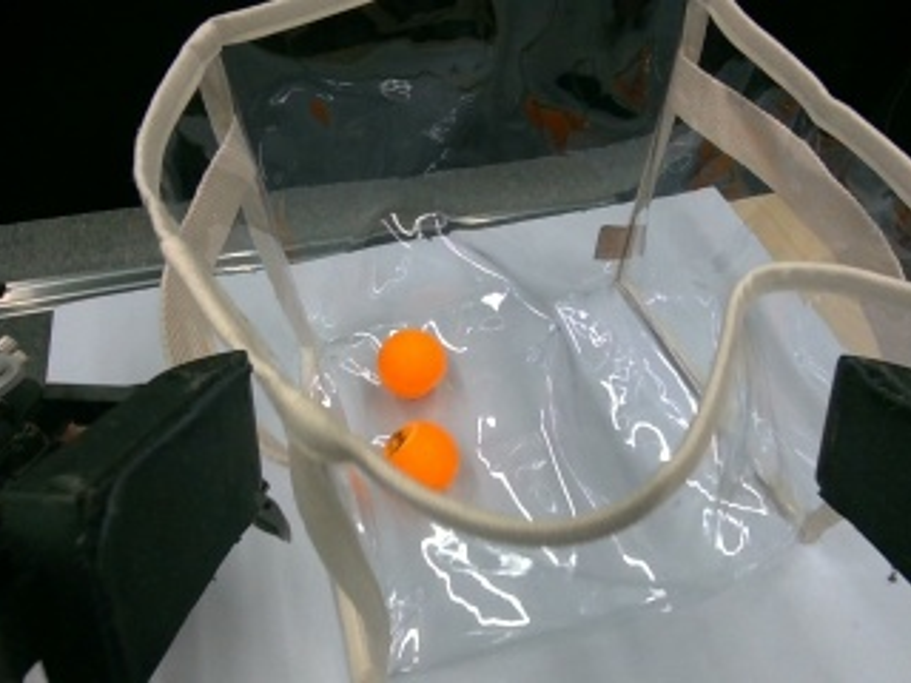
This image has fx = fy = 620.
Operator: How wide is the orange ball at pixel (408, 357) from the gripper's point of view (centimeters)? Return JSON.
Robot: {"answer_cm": 3.9}
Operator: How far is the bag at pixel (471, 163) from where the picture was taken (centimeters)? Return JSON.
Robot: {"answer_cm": 36.9}
